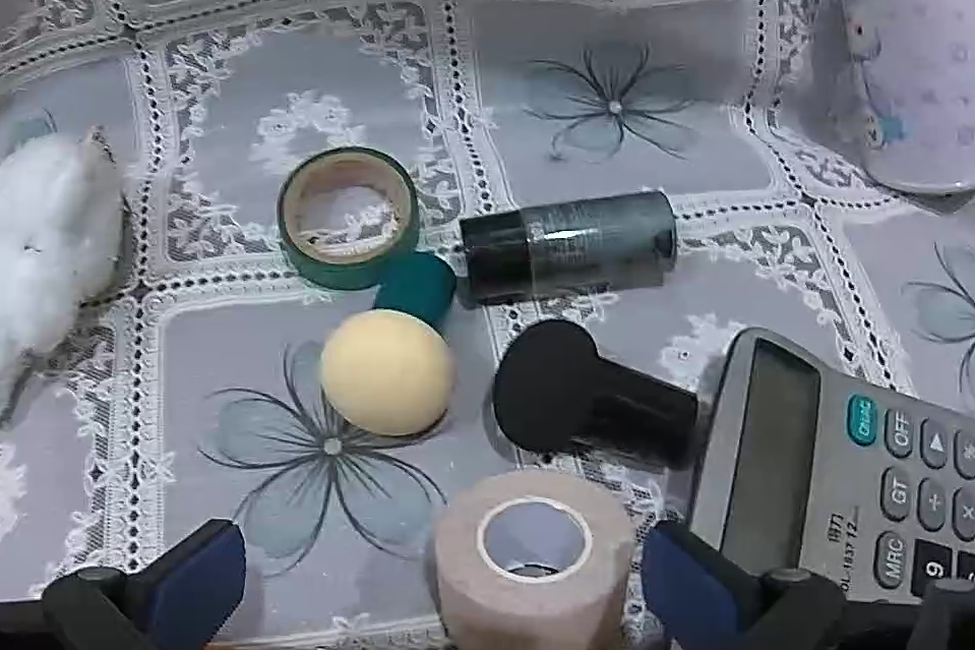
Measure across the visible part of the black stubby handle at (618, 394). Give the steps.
True span ≈ 5.7 cm
Edges: (493, 381), (697, 403)
Span in the image = √((697 - 493)² + (403 - 381)²) = 205 px
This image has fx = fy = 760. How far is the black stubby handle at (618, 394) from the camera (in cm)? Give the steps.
Distance = focal length × true span / span in the image = 760 × 5.7 / 205 = 21.1 cm
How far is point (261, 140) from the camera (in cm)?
28.0
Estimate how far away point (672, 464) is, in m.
0.206
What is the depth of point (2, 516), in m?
0.205
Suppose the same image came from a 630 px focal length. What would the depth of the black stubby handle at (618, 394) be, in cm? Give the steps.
Distance = focal length × true span / span in the image = 630 × 5.7 / 205 = 17.5 cm
